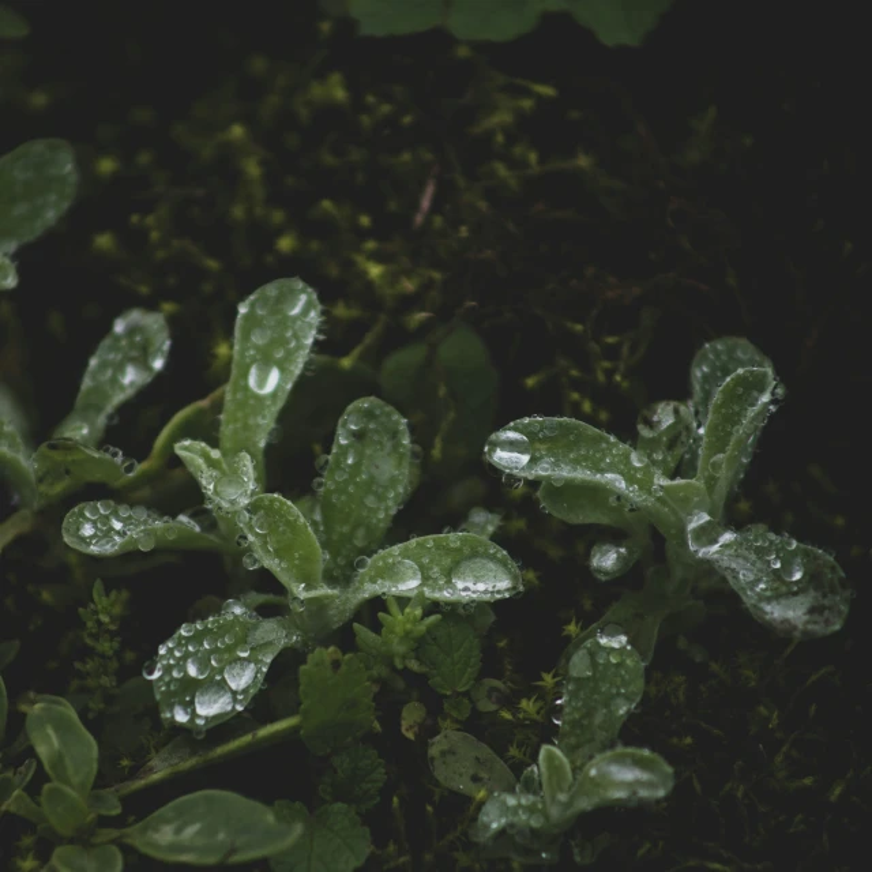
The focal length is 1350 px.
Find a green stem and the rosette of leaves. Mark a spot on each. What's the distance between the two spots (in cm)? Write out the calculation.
Green stem: pixel (214, 755), depth: about 13.7 cm
Rosette of leaves: pixel (288, 529), depth: about 14.0 cm
Gap in the image plane: about 2.4 cm
Depth gap = 14.0 - 13.7 = 0.3 cm
Straight-line distance = sqrt(gap in the image plane^2 + depth gap^2) = sqrt(2.4^2 + 0.3^2) = 2.4 cm
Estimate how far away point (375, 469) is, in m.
0.149
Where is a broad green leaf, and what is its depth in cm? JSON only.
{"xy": [266, 363], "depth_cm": 15.4}
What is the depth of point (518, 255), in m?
0.172
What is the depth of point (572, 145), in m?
0.176
